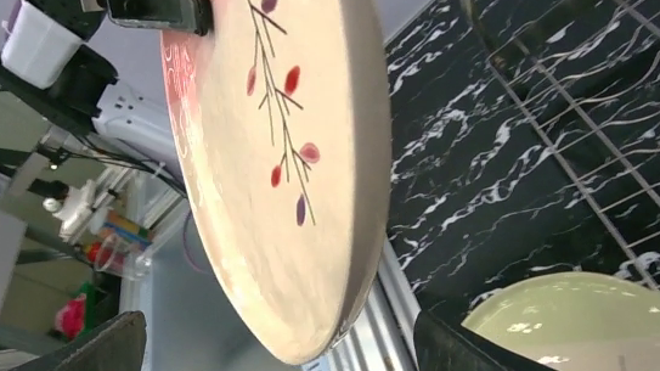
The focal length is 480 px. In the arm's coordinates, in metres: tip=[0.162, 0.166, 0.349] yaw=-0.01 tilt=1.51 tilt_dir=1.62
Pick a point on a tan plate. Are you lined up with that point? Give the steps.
Tan plate: at (278, 96)
Spot straight below the gripper: (317, 338)
Error right in the image ≈ 0.027 m, ignoring height (the point only appears left of the landing spot because of the viewpoint)
Error up in the image ≈ 0.056 m
Image right, in the arm's axes = (cos(yaw), sin(yaw)) = (cos(-0.01), sin(-0.01)) = (1.000, -0.010)
Image up, in the arm's axes = (-sin(yaw), cos(yaw)) = (0.010, 1.000)
Move = error right × image right + error up × image up = 0.027 × (1.000, -0.010) + 0.056 × (0.010, 1.000) = (0.028, 0.056) m
Target = tip + move = (0.162, 0.166) + (0.028, 0.056) = (0.190, 0.222) m
Length of the move = √(0.028² + 0.056²) = 0.063 m
Lined up (within 0.02 m)? 0.063 ≥ 0.02, so no
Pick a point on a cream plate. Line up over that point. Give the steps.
Cream plate: at (598, 327)
Spot straight below the gripper: (317, 338)
Error right in the image ≈ 0.050 m
Error up in the image ≈ 0.106 m
Image right, in the arm's axes = (cos(yaw), sin(yaw)) = (cos(-0.01), sin(-0.01)) = (1.000, -0.010)
Image up, in the arm's axes = (-sin(yaw), cos(yaw)) = (0.010, 1.000)
Move = error right × image right + error up × image up = 0.050 × (1.000, -0.010) + 0.106 × (0.010, 1.000) = (0.051, 0.105) m
Target = tip + move = (0.162, 0.166) + (0.051, 0.105) = (0.213, 0.271) m
Length of the move = √(0.051² + 0.105²) = 0.117 m
Lined up already (within 0.02 m)? 0.117 ≥ 0.02, so no
